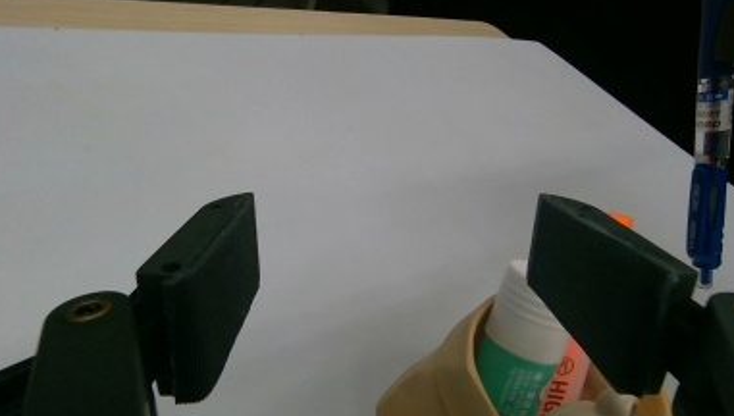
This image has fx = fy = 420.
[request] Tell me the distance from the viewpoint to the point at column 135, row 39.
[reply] 32.6 centimeters
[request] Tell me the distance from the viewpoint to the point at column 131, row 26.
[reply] 37.3 centimeters
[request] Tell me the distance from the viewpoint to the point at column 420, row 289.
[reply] 24.1 centimeters
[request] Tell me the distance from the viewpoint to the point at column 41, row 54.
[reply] 28.2 centimeters
